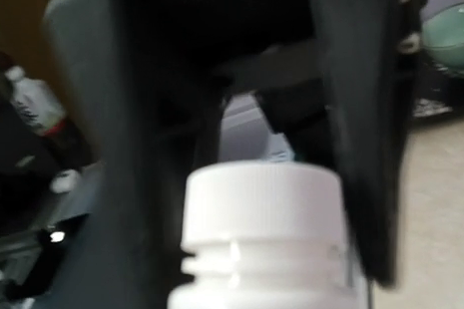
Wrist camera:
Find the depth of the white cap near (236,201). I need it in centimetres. 8
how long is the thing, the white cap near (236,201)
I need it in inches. 1
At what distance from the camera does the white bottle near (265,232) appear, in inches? 3
